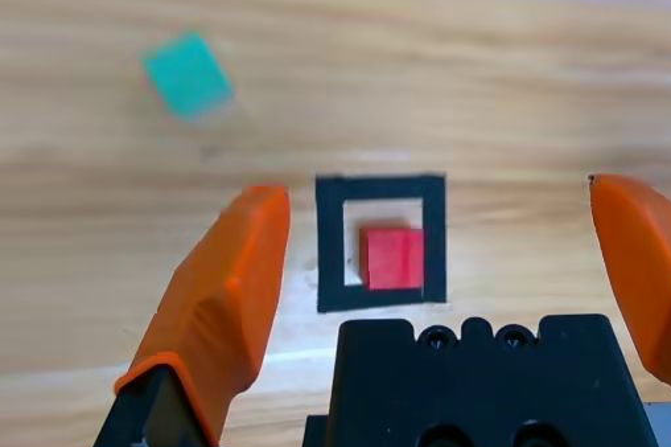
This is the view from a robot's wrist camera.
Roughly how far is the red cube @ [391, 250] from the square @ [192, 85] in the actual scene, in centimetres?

The distance is about 17.3 cm.

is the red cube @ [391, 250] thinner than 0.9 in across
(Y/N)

N

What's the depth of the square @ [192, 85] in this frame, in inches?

Estimated at 13.3 in.

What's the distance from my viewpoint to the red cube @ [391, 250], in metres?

The camera is 0.367 m from the red cube @ [391, 250].

